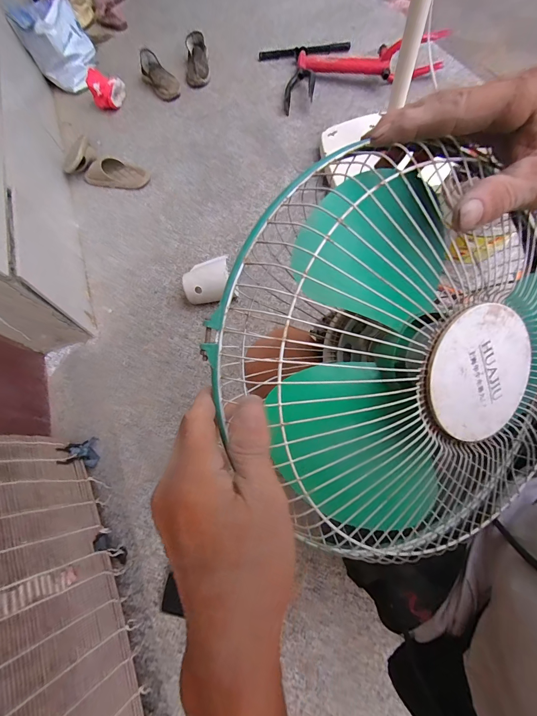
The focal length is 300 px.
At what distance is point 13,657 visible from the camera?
0.40 metres

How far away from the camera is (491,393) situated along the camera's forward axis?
20.3cm

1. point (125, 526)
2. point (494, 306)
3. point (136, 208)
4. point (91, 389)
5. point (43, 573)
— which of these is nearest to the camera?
point (494, 306)

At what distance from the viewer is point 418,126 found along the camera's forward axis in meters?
0.17

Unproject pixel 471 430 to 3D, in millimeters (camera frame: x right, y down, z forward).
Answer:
(136, 49, 202)

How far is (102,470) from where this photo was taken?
28.19 inches

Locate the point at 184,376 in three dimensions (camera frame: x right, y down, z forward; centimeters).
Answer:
(-22.0, 4.8, 79.3)

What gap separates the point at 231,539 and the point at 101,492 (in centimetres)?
68.3

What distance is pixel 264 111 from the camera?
3.689ft

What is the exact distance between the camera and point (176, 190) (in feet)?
3.36

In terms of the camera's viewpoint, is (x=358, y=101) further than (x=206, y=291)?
Yes

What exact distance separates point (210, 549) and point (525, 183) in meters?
0.25

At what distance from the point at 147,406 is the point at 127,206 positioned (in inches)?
27.51

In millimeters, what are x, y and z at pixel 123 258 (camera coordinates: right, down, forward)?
(-453, -309, 941)

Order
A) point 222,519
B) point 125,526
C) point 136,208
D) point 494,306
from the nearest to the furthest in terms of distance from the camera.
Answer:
1. point 222,519
2. point 494,306
3. point 125,526
4. point 136,208

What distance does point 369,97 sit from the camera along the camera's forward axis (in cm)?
114.1

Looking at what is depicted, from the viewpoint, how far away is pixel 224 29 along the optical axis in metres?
1.27

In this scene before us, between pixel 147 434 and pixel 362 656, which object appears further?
pixel 147 434

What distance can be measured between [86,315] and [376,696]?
1029 millimetres

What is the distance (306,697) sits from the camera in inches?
21.07

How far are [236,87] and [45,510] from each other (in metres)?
1.51

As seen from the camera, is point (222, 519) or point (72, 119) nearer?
point (222, 519)

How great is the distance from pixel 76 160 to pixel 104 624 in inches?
51.49
